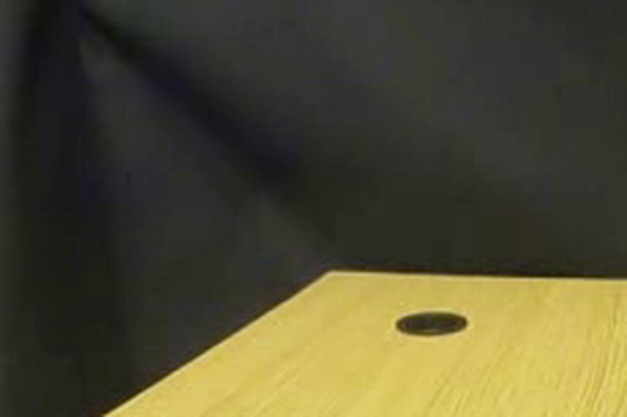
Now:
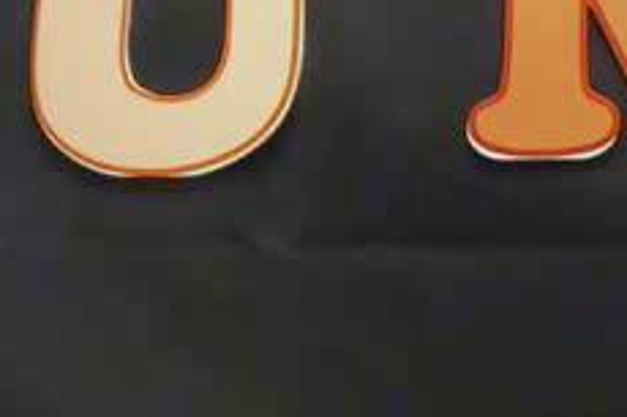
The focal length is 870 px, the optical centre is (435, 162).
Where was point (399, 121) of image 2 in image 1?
out of view
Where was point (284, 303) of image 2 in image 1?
out of view
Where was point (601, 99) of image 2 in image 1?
out of view
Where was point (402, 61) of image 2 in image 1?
out of view
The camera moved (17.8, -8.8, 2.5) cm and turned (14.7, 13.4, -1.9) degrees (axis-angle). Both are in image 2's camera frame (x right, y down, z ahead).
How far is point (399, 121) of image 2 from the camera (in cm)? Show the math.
In image 1: out of view, so can't triangulate
Depth ~ 72.0 cm
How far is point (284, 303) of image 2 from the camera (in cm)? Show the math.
In image 1: out of view, so can't triangulate
Depth ~ 71.6 cm
